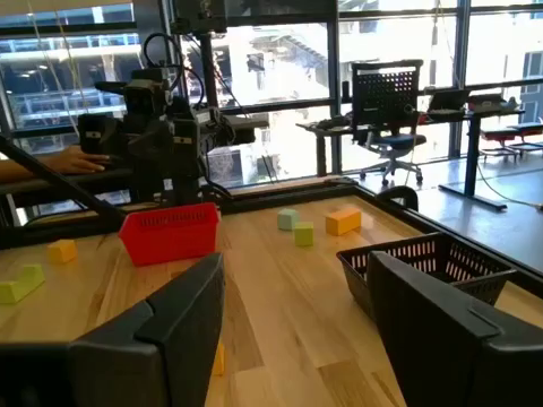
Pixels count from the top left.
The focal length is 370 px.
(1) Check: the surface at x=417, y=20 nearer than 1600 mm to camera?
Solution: no
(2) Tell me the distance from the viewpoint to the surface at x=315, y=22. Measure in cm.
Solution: 347.8
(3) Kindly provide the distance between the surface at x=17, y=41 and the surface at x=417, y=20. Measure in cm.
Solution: 364.0
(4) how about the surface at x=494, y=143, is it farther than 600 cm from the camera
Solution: no
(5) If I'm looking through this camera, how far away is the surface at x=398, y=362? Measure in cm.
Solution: 8.7
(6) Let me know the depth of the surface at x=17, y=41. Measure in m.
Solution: 2.898
